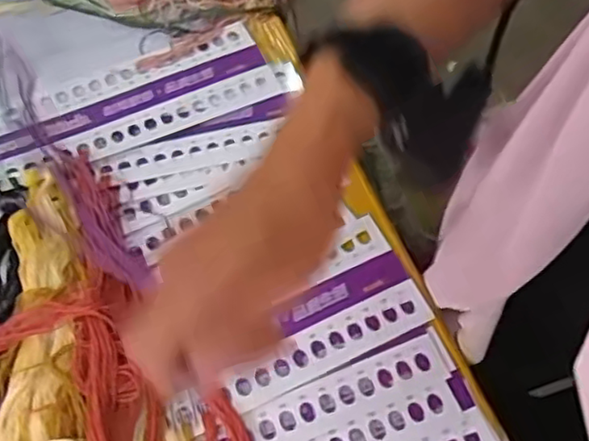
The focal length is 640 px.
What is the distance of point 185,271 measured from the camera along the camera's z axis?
0.940 feet

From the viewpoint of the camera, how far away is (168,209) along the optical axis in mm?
458

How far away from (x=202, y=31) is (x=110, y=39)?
0.257 ft

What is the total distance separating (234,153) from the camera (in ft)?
1.575

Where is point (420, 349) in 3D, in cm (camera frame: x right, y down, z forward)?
(8.1, 8.3, 42.2)

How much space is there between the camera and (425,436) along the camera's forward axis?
0.399 meters

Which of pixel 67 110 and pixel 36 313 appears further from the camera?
pixel 67 110

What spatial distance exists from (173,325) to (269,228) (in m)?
0.061

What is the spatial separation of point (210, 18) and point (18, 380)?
32.3 centimetres

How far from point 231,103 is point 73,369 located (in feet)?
0.753

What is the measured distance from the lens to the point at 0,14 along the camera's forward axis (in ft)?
1.767

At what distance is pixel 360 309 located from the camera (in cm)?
43.1

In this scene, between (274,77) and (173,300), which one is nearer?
(173,300)

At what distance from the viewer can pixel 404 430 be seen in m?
0.399

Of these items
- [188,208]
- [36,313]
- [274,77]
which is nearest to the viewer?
[36,313]

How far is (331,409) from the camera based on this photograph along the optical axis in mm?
403

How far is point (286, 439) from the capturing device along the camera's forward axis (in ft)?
1.294

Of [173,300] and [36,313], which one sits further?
[36,313]

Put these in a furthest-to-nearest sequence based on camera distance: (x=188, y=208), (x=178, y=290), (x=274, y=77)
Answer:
1. (x=274, y=77)
2. (x=188, y=208)
3. (x=178, y=290)

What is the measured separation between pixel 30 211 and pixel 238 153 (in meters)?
0.154

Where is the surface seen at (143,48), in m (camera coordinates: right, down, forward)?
(-0.127, -0.144, 0.526)

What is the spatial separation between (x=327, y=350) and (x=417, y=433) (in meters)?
0.073

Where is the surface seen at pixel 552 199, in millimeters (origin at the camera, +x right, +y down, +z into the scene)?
(105, -9, 268)
